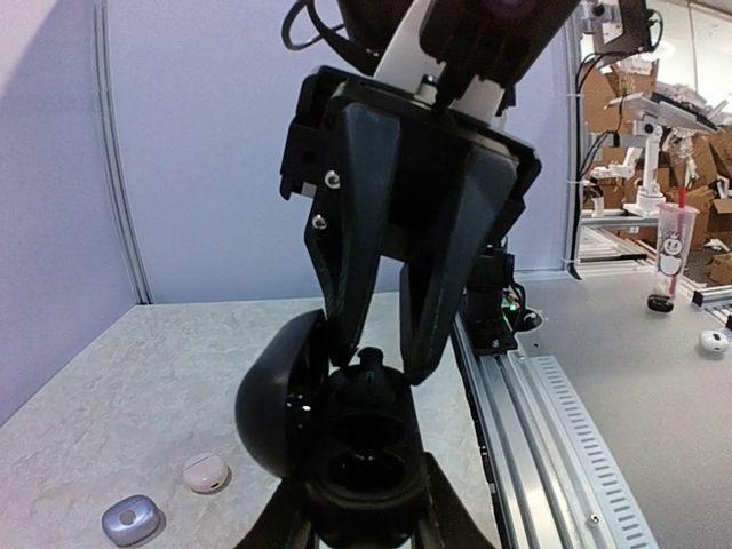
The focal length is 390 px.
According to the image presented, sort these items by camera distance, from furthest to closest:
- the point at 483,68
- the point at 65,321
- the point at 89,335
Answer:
the point at 89,335, the point at 65,321, the point at 483,68

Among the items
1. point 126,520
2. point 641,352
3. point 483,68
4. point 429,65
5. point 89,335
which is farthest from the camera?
point 89,335

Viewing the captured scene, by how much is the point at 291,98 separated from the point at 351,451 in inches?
30.01

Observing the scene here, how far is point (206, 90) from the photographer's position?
0.721 m

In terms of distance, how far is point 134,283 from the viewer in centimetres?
86.5

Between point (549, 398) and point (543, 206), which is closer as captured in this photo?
point (549, 398)

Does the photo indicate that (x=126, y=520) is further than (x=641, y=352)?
No

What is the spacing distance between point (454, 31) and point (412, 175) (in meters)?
0.057

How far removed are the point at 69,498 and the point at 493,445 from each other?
0.488 m

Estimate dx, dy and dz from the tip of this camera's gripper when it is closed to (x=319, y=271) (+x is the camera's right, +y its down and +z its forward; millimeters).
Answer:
(-16, -52, 47)

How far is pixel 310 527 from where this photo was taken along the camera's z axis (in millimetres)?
71

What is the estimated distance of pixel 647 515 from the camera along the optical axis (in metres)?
0.240

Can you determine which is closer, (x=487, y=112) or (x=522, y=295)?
(x=487, y=112)

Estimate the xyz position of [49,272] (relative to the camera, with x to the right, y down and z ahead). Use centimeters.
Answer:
(-60.1, 0.8, 58.2)

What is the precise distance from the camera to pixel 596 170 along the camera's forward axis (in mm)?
1080

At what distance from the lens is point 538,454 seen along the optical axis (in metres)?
0.349

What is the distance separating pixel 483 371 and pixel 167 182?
0.755m

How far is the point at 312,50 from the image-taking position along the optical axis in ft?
2.239

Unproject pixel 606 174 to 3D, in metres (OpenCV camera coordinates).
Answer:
(0.796, -0.307, 1.076)

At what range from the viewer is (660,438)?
1.053 ft

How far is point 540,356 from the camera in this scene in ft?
1.692

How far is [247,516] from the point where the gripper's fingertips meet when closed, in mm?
308

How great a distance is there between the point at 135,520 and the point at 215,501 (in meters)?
0.086

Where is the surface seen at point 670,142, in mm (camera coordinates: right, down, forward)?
(3050, -1250, 2883)

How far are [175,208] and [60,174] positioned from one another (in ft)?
0.928

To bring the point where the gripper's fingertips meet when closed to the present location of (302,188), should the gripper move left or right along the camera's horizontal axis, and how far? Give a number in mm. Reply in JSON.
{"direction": "left", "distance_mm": 27}

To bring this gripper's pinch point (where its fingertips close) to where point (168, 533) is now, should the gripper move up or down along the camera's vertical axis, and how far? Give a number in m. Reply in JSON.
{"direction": "down", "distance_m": 0.204}
